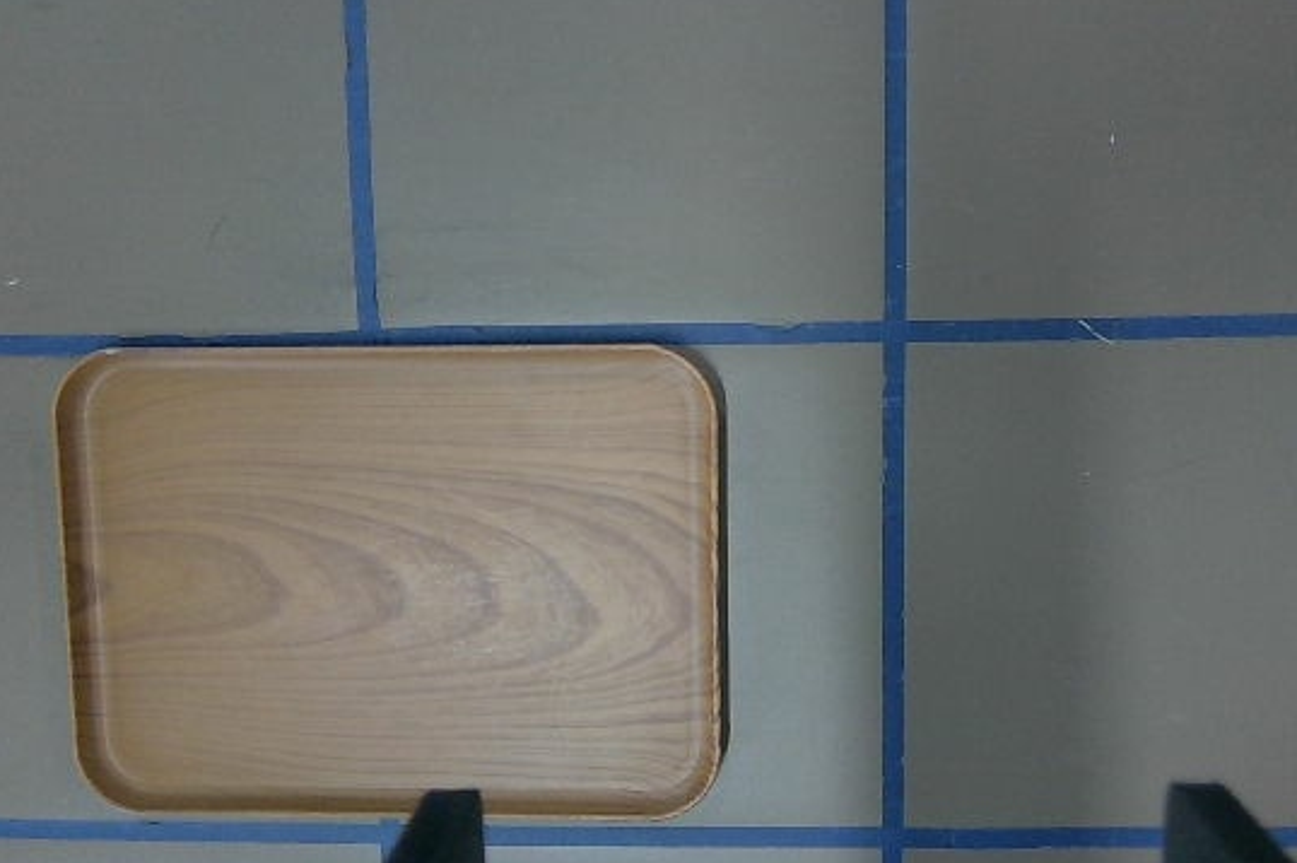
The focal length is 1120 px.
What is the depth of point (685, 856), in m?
0.538
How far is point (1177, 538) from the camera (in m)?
0.514
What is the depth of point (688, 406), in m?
0.518
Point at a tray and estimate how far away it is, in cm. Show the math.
Pixel: (372, 577)
Edges: (66, 582), (719, 582)
Size in pixels = 719 - 66 = 653 px
Actual size ≈ 31.5 cm
Depth = focal length · actual size / size in pixels = 1120 · 31.5 / 653 = 54.0 cm
